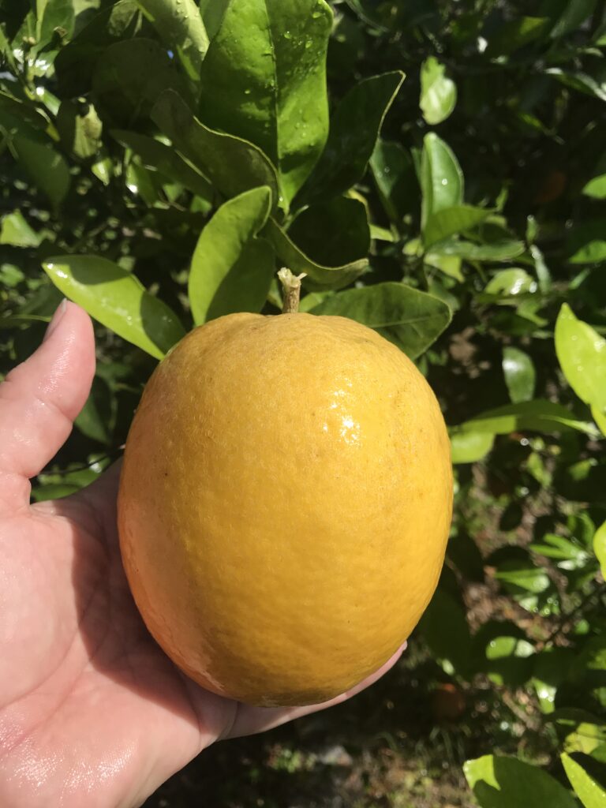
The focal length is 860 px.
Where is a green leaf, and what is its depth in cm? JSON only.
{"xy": [116, 301], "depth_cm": 28.9}
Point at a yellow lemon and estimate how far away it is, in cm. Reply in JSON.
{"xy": [283, 504], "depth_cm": 23.7}
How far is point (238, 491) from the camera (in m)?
0.239
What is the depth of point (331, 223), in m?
0.287
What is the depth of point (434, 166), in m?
0.318
